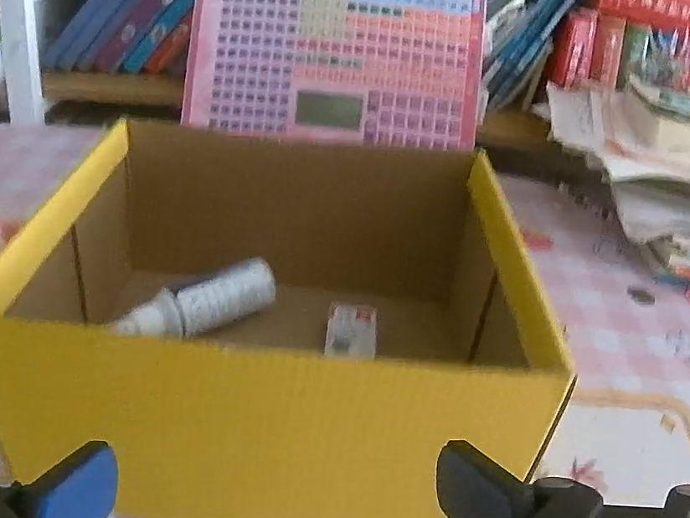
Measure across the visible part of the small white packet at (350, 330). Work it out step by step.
Physical size ≈ 3.2 cm
Edges: (326, 329), (377, 333)
Size in the image = √((377 − 326)² + (333 − 329)²) = 51 px
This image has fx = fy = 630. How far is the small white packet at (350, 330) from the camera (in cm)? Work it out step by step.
Depth = focal length × physical size ÷ size in the image = 630 × 3.2 ÷ 51 = 39.5 cm
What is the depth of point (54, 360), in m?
0.233
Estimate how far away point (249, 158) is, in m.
0.402
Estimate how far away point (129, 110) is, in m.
0.761
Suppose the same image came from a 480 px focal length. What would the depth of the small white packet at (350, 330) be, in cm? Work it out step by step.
Depth = focal length × physical size ÷ size in the image = 480 × 3.2 ÷ 51 = 30.1 cm
